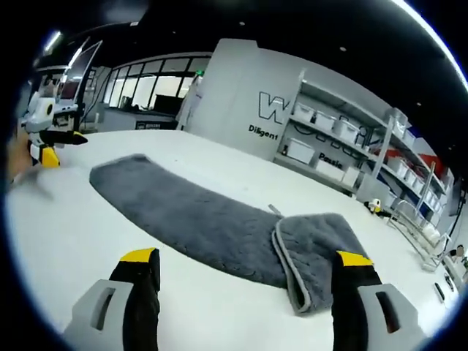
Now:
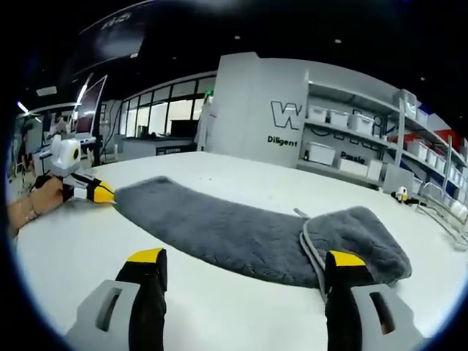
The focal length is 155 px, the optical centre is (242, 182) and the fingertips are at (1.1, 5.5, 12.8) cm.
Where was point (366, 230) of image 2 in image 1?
[338, 238]
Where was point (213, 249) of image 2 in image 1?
[184, 239]
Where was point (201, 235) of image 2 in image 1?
[174, 223]
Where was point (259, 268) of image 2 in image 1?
[230, 262]
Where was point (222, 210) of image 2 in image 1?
[197, 197]
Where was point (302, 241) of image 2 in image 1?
[274, 240]
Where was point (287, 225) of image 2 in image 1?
[261, 222]
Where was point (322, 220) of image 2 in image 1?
[297, 221]
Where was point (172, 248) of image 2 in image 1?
[145, 233]
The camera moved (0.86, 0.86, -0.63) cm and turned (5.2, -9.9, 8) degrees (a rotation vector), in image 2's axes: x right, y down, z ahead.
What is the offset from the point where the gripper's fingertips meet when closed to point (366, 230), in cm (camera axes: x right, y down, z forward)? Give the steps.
Same point in image 1: (338, 238)
Lens distortion: too large to triangulate
Estimated depth ≈ 16.5 cm
Right of the camera ≈ 18.3 cm
Down from the camera ≈ 7.1 cm
Offset = (right, down, depth) − fingertips = (18.3, 7.1, 16.5) − (1.1, 5.5, 12.8) = (17.2, 1.6, 3.7) cm
If I closed now, would that point be between the fingertips? no
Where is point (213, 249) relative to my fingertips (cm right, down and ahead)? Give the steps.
Same point in image 1: (184, 239)
Lens distortion: small
Corrected for the turn = (184, 239) rotated by (-5.2, 9.9, -8) degrees = (220, 258)
Parallax in y = 258 − 249 = 9 px, too small to triangulate
Estimated depth ≈ 18.9 cm
Right of the camera ≈ -3.9 cm
Down from the camera ≈ 8.9 cm
Offset = (right, down, depth) − fingertips = (-3.9, 8.9, 18.9) − (1.1, 5.5, 12.8) = (-5.0, 3.4, 6.1) cm
If I closed now, would that point be between the fingertips? no
